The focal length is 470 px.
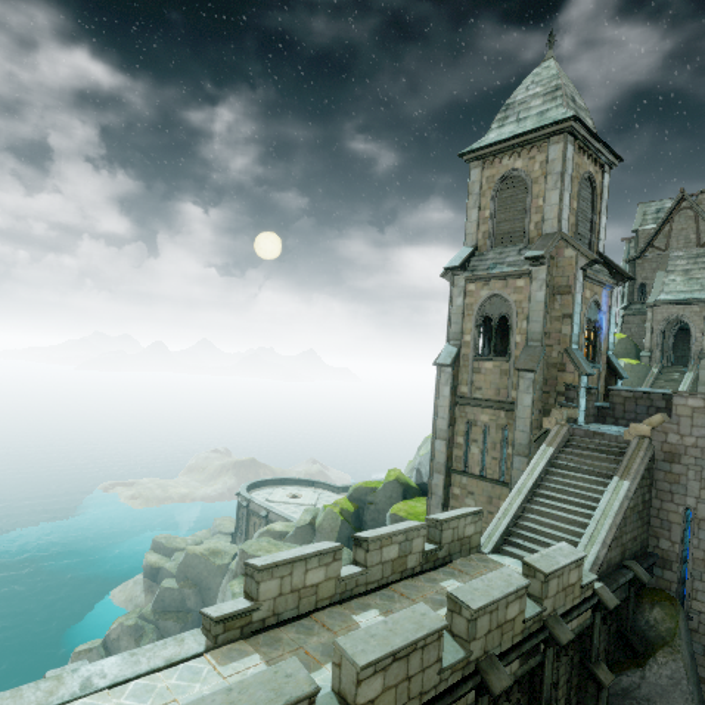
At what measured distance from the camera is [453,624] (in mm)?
9249

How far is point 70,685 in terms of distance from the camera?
7548 millimetres

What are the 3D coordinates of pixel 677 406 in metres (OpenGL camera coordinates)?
(11.03, -1.87, -16.60)

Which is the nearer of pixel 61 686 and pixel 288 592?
pixel 61 686

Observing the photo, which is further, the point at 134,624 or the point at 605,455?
the point at 134,624

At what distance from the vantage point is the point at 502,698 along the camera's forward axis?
407 inches

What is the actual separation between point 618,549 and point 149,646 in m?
13.6

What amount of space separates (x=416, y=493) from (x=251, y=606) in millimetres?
24077

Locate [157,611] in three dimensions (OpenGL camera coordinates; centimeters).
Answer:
(-1757, -2325, -4093)

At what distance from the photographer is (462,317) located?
934 inches

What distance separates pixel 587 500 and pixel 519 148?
16.2 metres

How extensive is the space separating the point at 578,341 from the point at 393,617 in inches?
652

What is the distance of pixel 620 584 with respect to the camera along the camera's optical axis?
553 inches

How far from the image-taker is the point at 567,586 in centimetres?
1189

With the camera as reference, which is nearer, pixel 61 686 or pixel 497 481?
pixel 61 686

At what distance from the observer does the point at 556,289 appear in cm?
2122

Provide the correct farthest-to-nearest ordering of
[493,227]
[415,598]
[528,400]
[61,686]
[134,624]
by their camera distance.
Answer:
1. [134,624]
2. [493,227]
3. [528,400]
4. [415,598]
5. [61,686]

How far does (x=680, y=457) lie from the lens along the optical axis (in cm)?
1641

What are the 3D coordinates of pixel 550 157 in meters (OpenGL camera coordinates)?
(8.87, 8.76, -21.94)

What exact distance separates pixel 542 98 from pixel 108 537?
76.8 m

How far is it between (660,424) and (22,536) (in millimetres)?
79986

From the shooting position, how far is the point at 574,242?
20.8m

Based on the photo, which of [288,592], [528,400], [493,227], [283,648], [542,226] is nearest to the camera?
[283,648]
